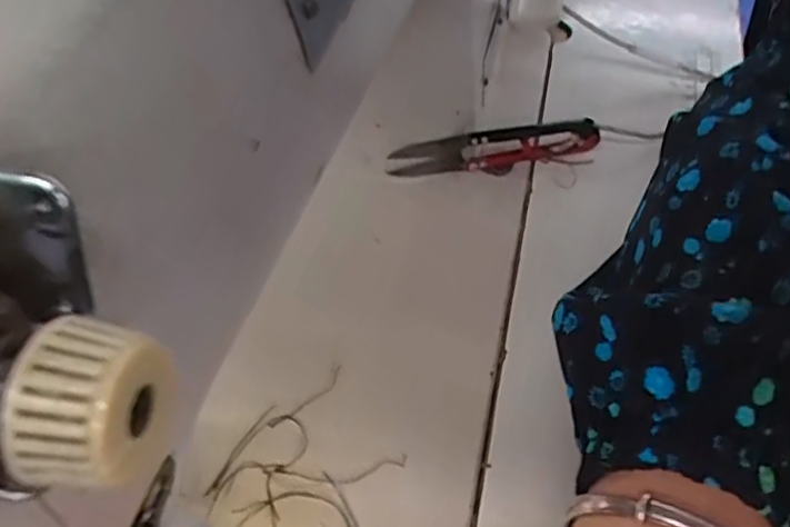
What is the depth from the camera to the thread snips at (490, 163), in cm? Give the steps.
Edge pixels: (387, 171), (598, 143)
True size parallel to the image plane ≈ 10.6 cm
Apparent size = √((598 − 387)² + (171 − 143)²) = 213 px
Focal length ≈ 750 px
Depth = focal length × true size ÷ apparent size = 750 × 10.6 ÷ 213 = 37.3 cm
